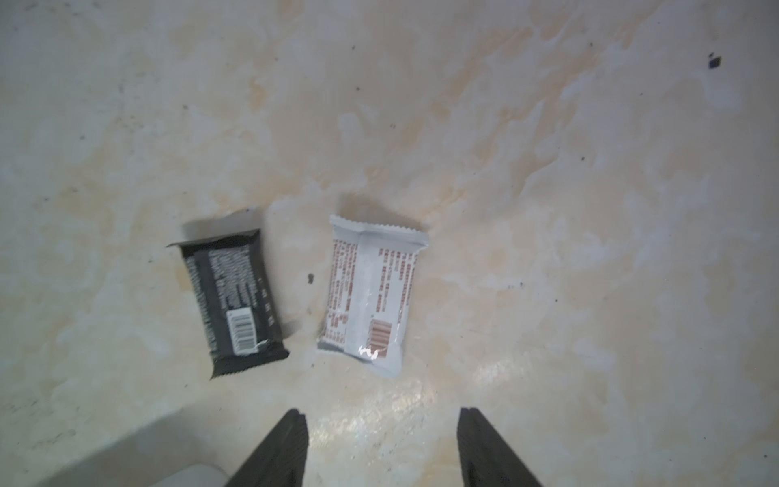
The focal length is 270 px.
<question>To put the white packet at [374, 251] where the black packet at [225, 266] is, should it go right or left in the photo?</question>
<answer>left</answer>
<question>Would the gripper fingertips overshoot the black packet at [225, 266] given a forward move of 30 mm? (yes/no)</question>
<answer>no</answer>
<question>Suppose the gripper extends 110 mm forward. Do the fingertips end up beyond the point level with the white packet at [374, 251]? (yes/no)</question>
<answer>yes</answer>
